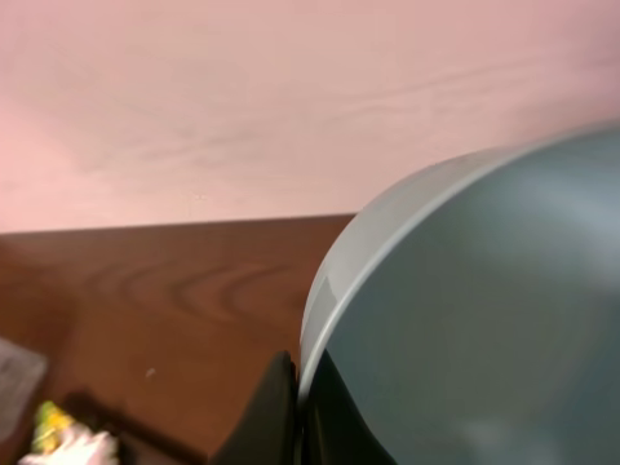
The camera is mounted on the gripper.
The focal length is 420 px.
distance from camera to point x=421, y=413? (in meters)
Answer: It's roughly 0.133 meters from the lens.
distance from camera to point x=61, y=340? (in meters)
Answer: It's roughly 0.604 meters from the lens.
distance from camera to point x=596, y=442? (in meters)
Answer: It's roughly 0.135 meters from the lens.
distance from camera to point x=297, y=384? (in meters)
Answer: It's roughly 0.077 meters from the lens.
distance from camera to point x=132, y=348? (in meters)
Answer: It's roughly 0.524 meters from the lens.
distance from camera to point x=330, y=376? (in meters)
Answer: It's roughly 0.078 meters from the lens.
